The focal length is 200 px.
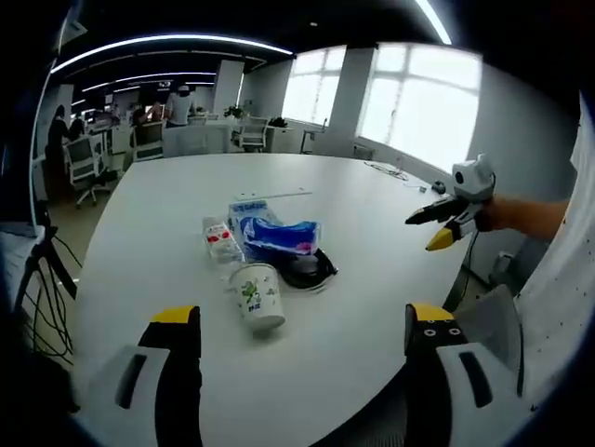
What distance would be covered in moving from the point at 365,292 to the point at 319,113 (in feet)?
12.68

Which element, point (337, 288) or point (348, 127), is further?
point (348, 127)

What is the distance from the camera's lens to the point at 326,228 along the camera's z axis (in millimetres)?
524

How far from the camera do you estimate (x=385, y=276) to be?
397 mm

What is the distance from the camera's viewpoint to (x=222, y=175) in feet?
2.35

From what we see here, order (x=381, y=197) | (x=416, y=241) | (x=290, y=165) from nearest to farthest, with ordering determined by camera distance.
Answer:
(x=416, y=241) < (x=381, y=197) < (x=290, y=165)

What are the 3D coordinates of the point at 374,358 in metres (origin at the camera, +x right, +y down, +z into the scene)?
(0.106, 0.203, 0.226)

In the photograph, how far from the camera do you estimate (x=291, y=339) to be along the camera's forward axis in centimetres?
24.1

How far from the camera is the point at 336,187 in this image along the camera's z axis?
2.763 feet

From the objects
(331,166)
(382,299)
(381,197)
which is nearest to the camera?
(382,299)

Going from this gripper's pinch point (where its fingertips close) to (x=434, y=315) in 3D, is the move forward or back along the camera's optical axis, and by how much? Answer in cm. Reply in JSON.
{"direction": "back", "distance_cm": 4.2}

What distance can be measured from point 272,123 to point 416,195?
122.95 inches

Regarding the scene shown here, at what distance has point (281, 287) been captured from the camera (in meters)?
0.32

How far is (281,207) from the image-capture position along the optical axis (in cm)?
58.0

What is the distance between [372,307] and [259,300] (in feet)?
0.68

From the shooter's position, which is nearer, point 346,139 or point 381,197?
point 381,197

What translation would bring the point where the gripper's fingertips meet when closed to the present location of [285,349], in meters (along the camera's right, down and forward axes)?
(-0.021, 0.124, 0.101)

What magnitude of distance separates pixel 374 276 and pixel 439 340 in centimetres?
34.8

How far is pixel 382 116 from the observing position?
2.45 m

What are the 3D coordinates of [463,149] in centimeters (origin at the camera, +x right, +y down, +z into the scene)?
(190.5, -85.2, 162.1)

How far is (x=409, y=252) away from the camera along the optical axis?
0.50 m

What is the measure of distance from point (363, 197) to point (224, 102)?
19.147ft

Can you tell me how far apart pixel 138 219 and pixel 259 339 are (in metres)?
0.43

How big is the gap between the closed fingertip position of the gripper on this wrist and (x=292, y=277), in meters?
0.21

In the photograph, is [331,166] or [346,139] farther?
[346,139]

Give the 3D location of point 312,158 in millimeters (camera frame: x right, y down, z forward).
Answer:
(67, -421, 1275)

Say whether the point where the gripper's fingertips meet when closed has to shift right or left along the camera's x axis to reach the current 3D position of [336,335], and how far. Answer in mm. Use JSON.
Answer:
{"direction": "right", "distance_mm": 53}
